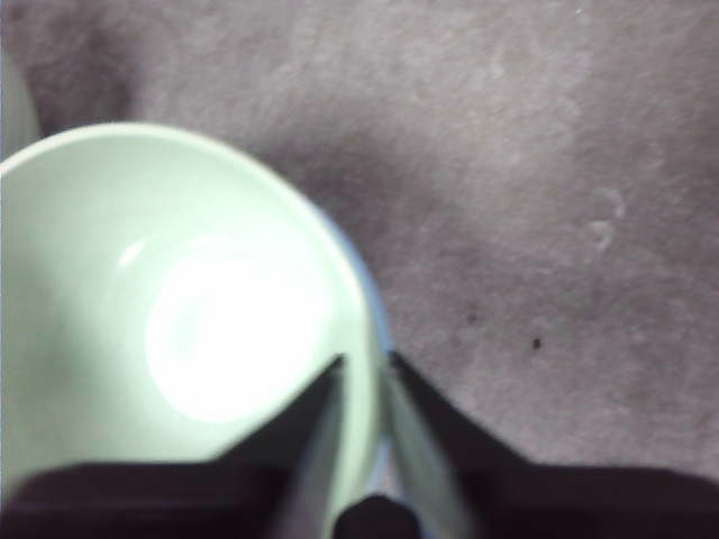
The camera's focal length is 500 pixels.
(1) How far off is pixel 454,241 from whoever took this picture? Round it.
Solution: 19 centimetres
(2) Can you tell how far pixel 412,284 is from the camera? Round it.
Solution: 20 centimetres
(3) Distance of pixel 10,386 from the lens? Round it.
Solution: 17 centimetres
(4) What depth does the camera see pixel 46,321 at? Round it.
Solution: 18 centimetres
(5) am i right that pixel 145,23 is further from camera than pixel 545,194
Write 1 for yes and 0 for no.
Solution: 1
